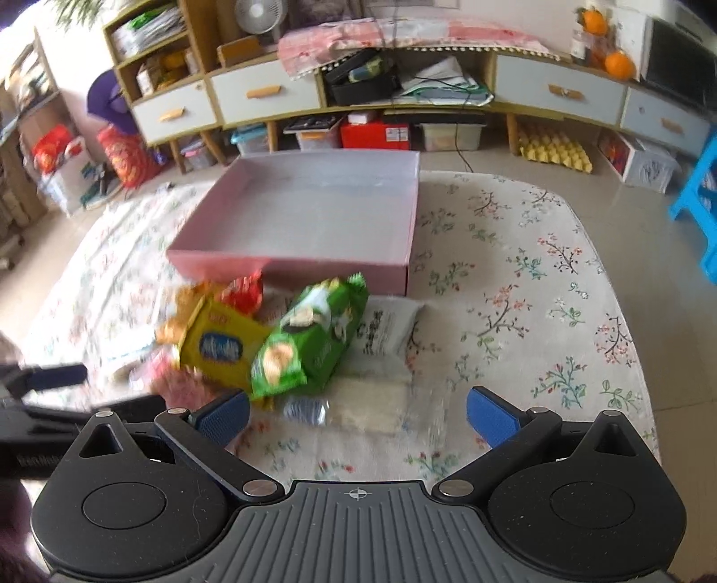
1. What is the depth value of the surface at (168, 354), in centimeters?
23.6 centimeters.
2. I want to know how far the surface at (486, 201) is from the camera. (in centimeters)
37.3 centimeters.
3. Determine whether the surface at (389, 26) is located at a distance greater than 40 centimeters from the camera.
Yes.
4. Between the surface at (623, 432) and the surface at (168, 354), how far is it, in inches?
11.1 inches.
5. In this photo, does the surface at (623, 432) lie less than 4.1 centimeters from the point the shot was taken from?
No.
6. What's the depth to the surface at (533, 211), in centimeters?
35.8 centimeters.
